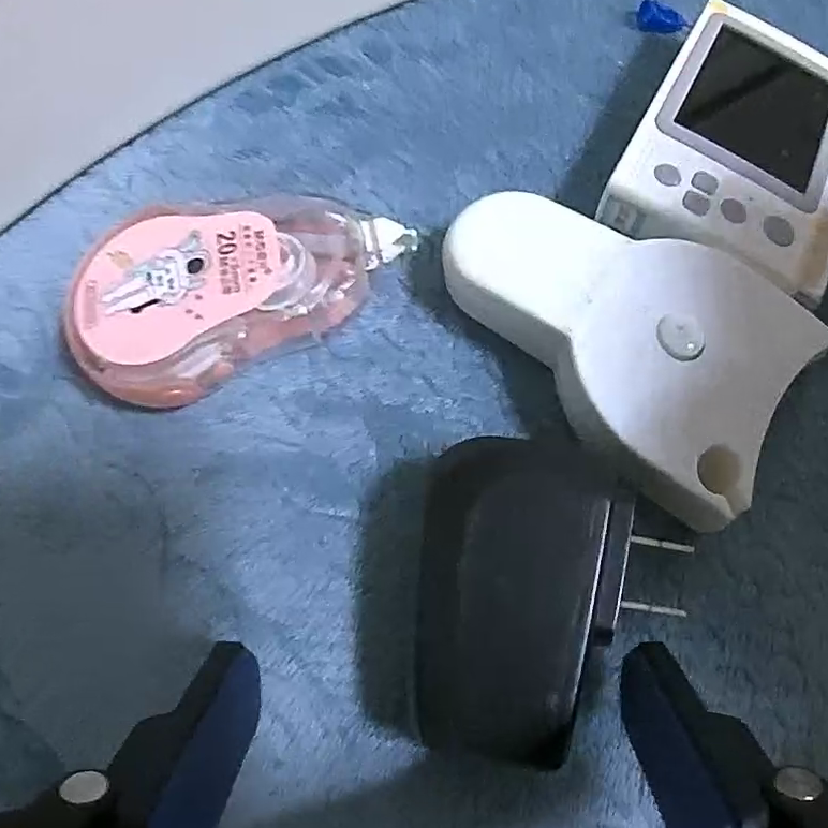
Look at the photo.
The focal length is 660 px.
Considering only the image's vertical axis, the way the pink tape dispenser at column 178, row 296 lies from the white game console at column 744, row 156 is down.
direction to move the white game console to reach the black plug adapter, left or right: left
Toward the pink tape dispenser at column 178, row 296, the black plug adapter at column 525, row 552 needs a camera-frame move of 6.8 cm to the left, 5.0 cm up and 1.7 cm forward.
